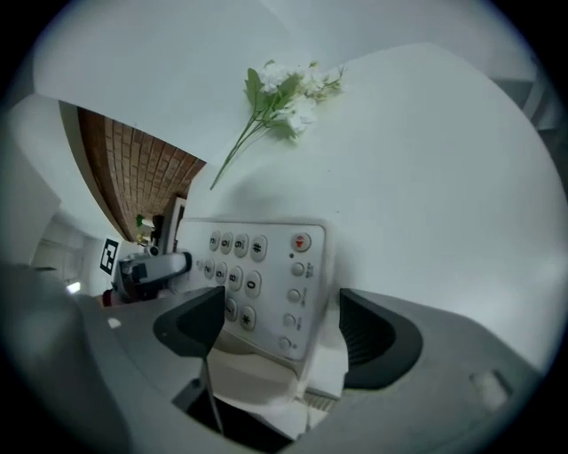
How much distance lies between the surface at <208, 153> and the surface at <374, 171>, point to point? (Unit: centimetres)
42.2 centimetres
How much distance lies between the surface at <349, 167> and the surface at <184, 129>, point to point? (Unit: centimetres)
38.7 centimetres
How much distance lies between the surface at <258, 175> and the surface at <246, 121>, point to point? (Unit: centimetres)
17.4 centimetres
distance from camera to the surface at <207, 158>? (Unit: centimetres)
35.7 centimetres
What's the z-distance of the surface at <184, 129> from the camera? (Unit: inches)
9.7 inches
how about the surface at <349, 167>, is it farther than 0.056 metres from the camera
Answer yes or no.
yes
